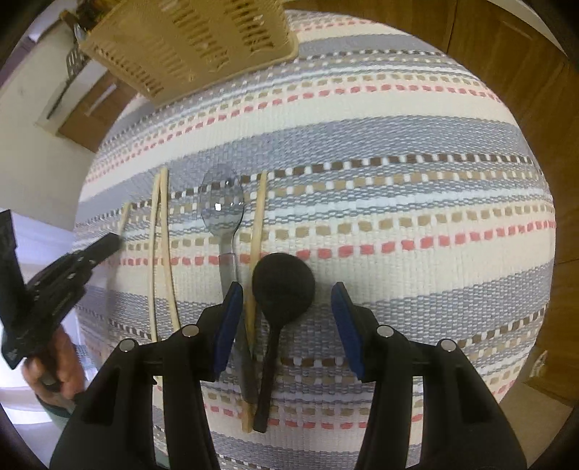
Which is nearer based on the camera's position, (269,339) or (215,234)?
(269,339)

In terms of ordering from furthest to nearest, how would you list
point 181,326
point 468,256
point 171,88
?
point 171,88, point 181,326, point 468,256

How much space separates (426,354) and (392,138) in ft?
0.43

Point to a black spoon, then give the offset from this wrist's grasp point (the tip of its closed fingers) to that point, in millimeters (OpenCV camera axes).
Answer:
(282, 286), offset (-4, -8, -8)

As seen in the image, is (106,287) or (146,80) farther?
(106,287)

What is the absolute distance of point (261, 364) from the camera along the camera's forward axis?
0.426ft

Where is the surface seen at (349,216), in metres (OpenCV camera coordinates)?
(0.037, -0.012, 0.132)

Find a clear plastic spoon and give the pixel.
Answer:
(223,206)

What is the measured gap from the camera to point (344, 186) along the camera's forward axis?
0.445 feet

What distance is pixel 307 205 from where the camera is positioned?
14.0cm

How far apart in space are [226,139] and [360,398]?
217 mm

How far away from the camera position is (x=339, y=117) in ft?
0.47

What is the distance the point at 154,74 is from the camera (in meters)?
0.15

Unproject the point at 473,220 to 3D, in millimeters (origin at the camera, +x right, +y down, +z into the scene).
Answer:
(122, -10, 109)

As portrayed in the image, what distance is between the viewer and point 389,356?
62 millimetres

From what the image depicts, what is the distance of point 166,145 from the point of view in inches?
7.44

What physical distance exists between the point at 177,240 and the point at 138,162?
122 mm

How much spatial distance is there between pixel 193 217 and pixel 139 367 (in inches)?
4.92

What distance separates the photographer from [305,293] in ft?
0.39
